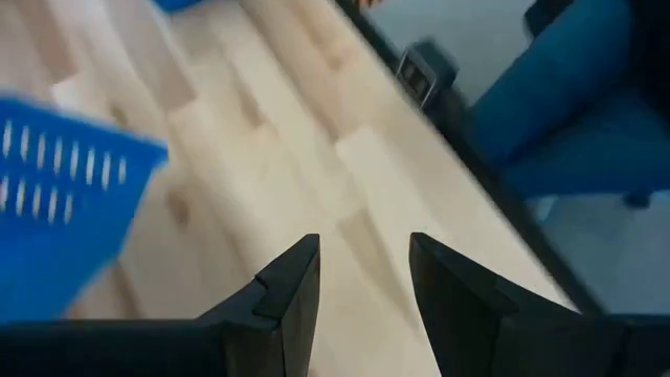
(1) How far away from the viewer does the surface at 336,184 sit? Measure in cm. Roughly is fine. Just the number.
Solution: 32
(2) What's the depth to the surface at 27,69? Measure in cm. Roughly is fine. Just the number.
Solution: 37
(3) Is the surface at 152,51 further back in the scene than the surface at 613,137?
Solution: no
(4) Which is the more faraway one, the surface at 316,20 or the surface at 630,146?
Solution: surface at 630,146
